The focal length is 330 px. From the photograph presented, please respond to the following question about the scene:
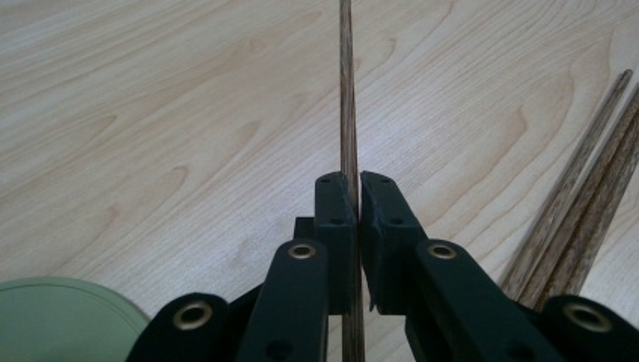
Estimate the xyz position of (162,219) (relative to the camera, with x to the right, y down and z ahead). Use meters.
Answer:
(-0.084, 0.020, 0.173)

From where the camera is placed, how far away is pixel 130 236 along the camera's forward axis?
0.17m

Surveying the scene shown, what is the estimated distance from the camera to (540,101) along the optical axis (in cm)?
20.5

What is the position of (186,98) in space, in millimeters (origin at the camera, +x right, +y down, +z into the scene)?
(-87, -54, 211)

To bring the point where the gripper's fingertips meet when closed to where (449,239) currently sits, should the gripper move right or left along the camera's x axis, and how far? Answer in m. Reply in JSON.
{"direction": "right", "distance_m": 0.056}

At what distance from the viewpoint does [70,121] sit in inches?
8.05

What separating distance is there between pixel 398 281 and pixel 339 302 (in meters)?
0.01

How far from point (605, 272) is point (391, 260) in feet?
0.48

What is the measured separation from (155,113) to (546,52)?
26.5 cm

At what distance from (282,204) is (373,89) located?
0.10 m

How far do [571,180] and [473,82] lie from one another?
83 mm

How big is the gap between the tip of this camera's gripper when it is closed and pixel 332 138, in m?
0.09

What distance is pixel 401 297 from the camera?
0.08 metres

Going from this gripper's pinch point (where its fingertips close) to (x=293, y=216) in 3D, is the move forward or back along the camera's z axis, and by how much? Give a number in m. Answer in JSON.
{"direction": "forward", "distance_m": 0.059}

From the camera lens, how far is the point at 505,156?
0.19m

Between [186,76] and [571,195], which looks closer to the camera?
[571,195]

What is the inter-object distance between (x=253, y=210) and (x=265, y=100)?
76mm

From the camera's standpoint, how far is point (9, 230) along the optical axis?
0.563 feet

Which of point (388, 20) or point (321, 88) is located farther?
point (388, 20)

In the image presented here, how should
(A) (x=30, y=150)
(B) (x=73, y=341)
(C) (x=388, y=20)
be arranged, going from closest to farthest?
(B) (x=73, y=341)
(A) (x=30, y=150)
(C) (x=388, y=20)

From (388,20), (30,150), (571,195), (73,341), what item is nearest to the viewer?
(73,341)

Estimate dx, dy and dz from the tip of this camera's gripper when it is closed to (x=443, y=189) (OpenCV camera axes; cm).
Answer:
(5.8, -0.3, 6.4)

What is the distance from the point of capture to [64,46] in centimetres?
23.7

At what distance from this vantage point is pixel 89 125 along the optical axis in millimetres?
203

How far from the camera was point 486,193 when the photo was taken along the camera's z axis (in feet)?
0.58

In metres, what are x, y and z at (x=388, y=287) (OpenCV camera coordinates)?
(0.016, 0.025, 0.077)

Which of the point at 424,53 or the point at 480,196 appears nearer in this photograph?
the point at 480,196
